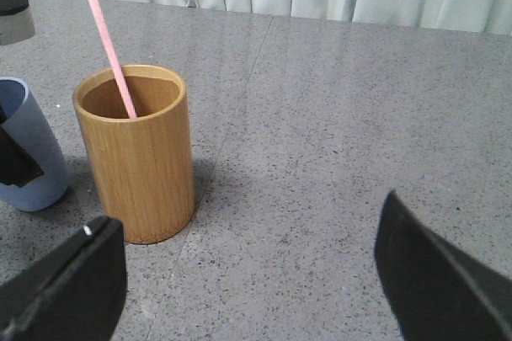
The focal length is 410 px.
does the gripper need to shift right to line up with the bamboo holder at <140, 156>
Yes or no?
no
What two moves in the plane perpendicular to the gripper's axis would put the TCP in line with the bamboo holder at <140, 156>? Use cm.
left: 7.6 and down: 5.2
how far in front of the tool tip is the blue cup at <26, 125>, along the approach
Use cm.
20.8
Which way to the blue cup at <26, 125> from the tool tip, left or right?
left
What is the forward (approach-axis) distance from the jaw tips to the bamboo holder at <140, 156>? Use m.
0.174
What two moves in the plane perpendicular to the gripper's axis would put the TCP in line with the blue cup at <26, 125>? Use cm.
left: 17.1 and down: 4.1
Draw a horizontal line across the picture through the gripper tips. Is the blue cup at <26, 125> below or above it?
above
